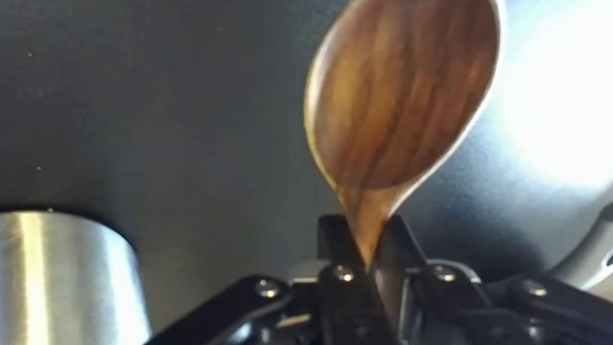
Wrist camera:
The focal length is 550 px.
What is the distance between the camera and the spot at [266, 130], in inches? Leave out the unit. 12.0
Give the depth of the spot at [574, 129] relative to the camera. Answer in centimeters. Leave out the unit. 41.1
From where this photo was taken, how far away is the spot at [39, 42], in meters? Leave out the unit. 0.227
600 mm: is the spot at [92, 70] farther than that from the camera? No.
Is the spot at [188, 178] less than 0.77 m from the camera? Yes.
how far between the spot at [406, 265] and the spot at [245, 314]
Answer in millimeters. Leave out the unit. 47
